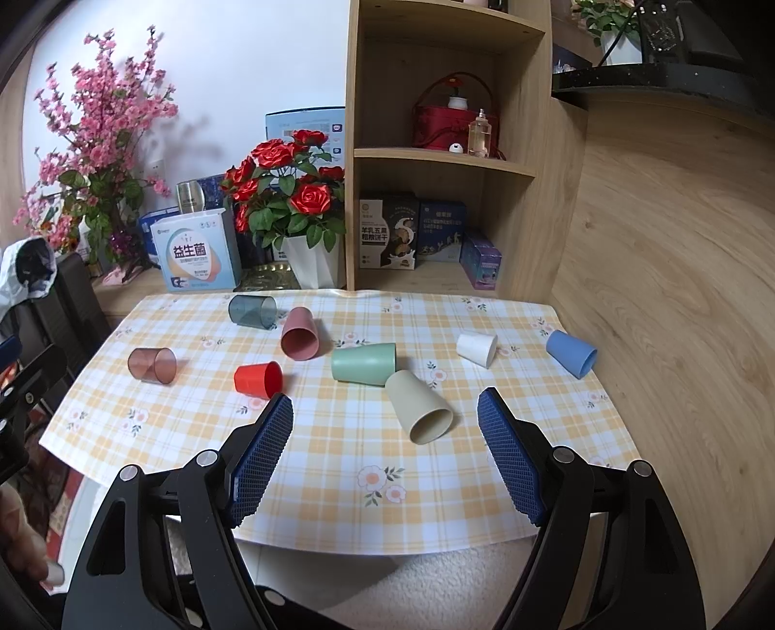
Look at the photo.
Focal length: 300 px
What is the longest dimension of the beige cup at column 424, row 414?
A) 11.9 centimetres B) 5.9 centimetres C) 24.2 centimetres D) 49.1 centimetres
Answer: A)
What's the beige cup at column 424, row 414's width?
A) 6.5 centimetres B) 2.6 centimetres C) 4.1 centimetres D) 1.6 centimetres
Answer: A)
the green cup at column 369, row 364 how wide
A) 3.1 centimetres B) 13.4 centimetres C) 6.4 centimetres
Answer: C)
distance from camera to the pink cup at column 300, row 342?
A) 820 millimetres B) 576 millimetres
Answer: B)
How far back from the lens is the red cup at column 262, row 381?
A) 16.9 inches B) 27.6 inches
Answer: A)
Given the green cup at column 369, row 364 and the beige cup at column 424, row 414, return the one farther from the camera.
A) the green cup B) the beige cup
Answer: A)
